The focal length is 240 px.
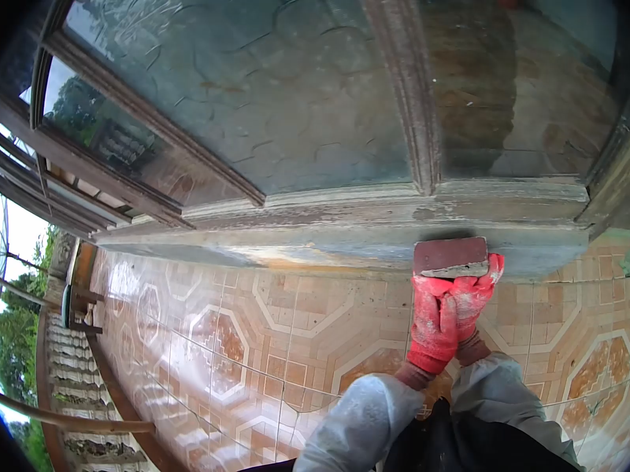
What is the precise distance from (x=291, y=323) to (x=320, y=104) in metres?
0.569

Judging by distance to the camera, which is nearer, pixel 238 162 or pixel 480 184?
pixel 480 184

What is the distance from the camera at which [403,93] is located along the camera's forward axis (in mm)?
128

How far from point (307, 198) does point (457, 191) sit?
6.76 inches

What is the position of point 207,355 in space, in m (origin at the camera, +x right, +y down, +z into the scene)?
(-0.386, 0.417, 0.722)

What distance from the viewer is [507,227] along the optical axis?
0.820 feet

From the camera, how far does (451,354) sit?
279 millimetres

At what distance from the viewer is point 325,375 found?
52.7 centimetres

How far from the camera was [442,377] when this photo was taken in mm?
406

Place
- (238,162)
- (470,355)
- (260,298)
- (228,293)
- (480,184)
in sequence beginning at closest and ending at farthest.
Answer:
(480,184) < (238,162) < (470,355) < (260,298) < (228,293)

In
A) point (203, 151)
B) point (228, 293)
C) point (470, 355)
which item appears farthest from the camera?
point (228, 293)

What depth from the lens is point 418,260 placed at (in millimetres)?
289

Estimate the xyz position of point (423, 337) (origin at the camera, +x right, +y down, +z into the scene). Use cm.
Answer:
(15.6, 14.7, 30.4)

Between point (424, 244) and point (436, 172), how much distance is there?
115 mm

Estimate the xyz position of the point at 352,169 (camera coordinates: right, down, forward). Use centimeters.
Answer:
(3.8, -6.9, 24.2)

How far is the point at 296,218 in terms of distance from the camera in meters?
0.341

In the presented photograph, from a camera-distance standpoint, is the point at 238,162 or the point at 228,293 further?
the point at 228,293

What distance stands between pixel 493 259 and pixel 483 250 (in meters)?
0.020

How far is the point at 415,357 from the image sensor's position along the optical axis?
1.008 feet

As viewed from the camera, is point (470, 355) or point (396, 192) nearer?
point (396, 192)

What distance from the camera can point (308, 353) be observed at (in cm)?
56.6

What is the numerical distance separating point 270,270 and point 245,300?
0.445 ft

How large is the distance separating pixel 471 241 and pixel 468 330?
0.157 metres
